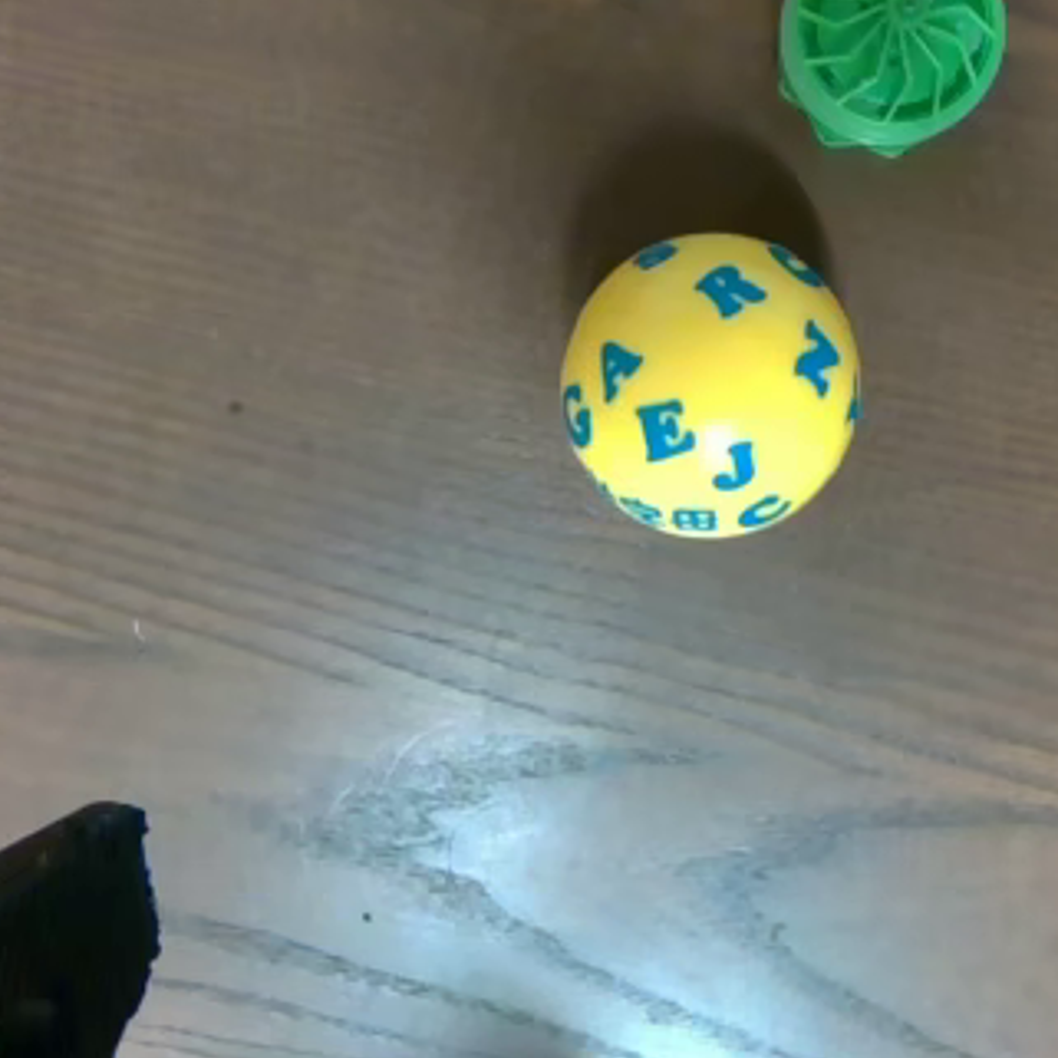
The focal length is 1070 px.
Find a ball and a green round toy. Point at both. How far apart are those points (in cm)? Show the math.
Ball: pixel (710, 383), depth ≈ 20.8 cm
Green round toy: pixel (891, 21), depth ≈ 24.1 cm
Offset in the image plane ≈ 9.6 cm
Depth offset = 24.1 − 20.8 = 3.3 cm
Total distance = √(offset in the image plane² + depth offset²) = √(9.6² + 3.3²) = 10.2 cm
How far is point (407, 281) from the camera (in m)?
0.27
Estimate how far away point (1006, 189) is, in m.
0.27
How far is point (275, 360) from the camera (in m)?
0.27
